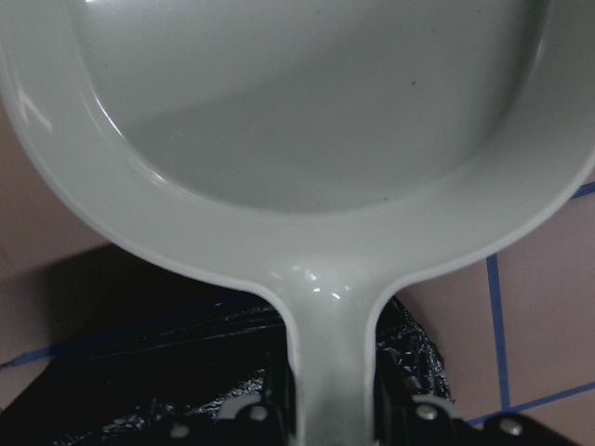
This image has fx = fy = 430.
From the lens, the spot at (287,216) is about 207 millimetres away.
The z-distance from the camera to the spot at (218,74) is 196 millimetres.
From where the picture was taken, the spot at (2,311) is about 360 millimetres away.
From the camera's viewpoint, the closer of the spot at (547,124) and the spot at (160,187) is the spot at (547,124).
